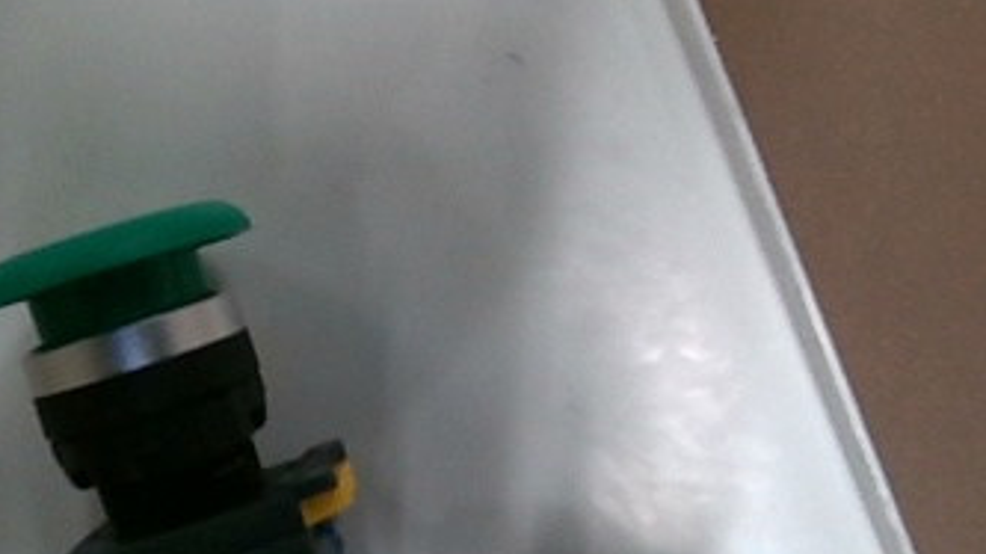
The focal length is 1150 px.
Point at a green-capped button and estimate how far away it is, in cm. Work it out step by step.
Location: (131, 271)
Edge pixels: (94, 233), (124, 323)
Size in the image = √((124 - 94)² + (323 - 233)²) = 95 px
Actual size ≈ 1.1 cm
Distance from the camera = focal length · actual size / size in the image = 1150 · 1.1 / 95 = 13.3 cm
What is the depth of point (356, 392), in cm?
16.9
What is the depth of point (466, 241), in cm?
16.9
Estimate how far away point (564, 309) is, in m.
0.169
